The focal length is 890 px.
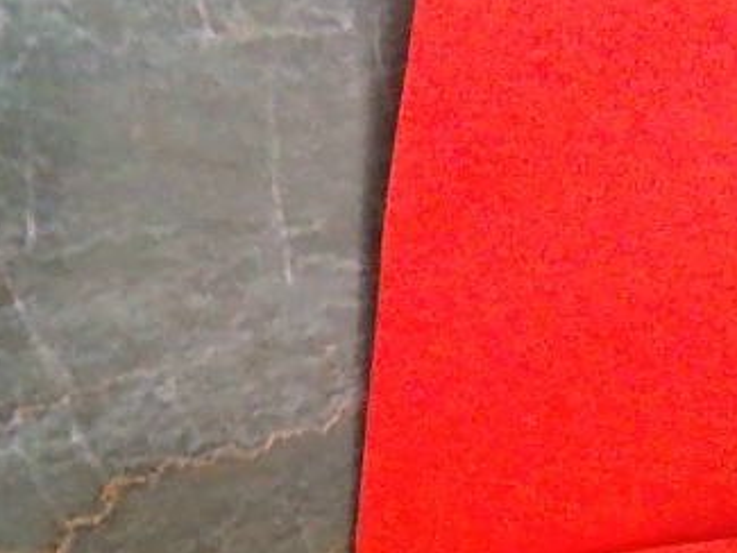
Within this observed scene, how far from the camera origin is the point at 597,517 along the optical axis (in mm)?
95

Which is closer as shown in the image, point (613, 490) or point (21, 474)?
point (21, 474)

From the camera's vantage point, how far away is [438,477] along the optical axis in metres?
0.085

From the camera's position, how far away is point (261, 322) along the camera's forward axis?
7.6 centimetres

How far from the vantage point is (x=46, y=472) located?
0.069 metres

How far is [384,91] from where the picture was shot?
80mm

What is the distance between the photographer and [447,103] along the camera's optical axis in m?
0.082

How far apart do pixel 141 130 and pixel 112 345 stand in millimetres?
17

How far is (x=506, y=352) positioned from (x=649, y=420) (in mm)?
22

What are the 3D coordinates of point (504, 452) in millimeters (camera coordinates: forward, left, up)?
(88, -14, -18)

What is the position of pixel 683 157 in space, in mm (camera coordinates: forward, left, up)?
(94, -34, 13)

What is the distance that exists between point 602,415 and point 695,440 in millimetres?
15

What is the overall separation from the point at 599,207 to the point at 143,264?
1.78 inches

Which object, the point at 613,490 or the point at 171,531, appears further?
the point at 613,490

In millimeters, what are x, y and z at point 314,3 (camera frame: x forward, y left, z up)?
(76, 4, 22)

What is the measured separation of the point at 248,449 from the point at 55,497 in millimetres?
16

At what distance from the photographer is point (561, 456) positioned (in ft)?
0.301

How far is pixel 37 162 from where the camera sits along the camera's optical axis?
67mm

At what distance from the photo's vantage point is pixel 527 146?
0.085 m

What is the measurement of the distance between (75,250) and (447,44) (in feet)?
0.119
